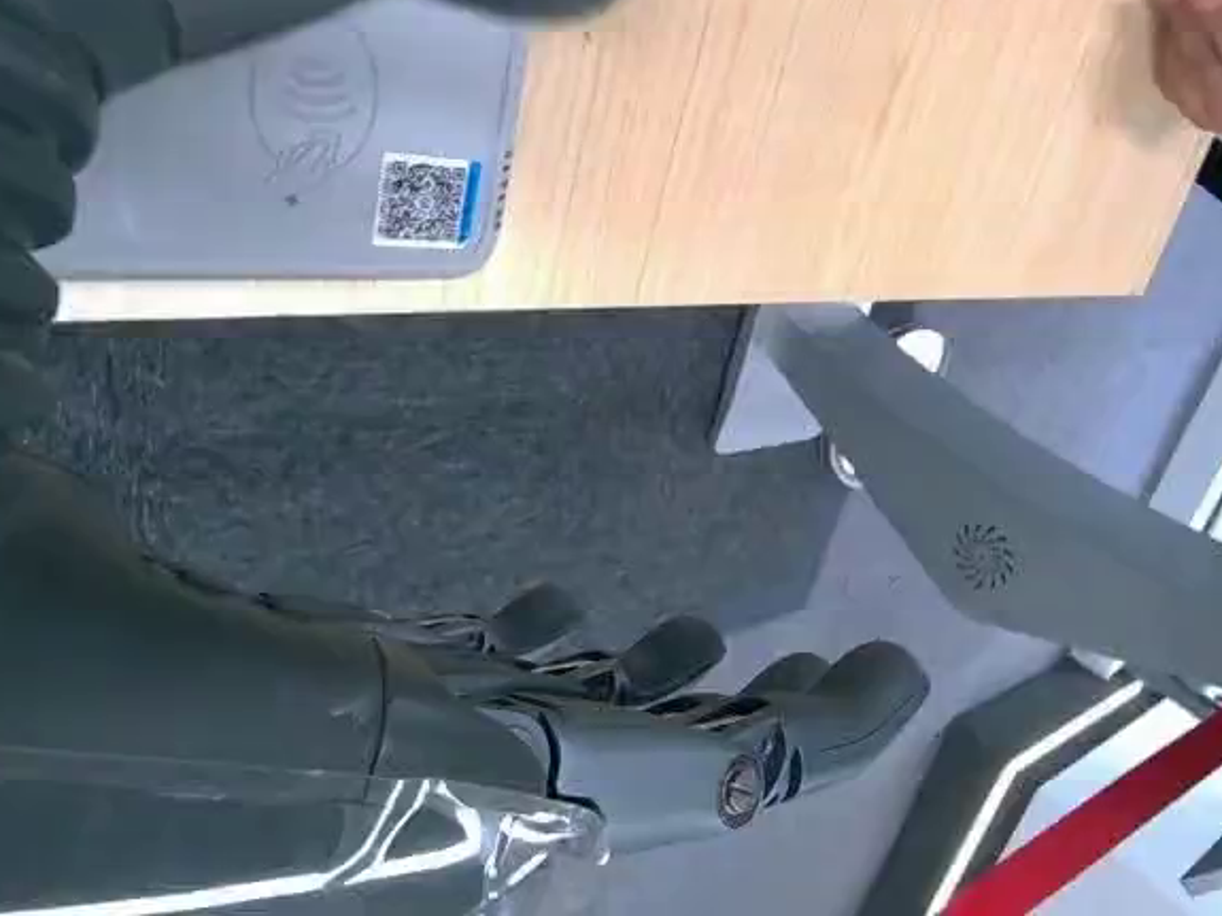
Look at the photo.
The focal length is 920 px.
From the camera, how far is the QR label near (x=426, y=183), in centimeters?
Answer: roughly 21.6 cm
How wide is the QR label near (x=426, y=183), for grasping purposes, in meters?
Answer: roughly 0.023 m
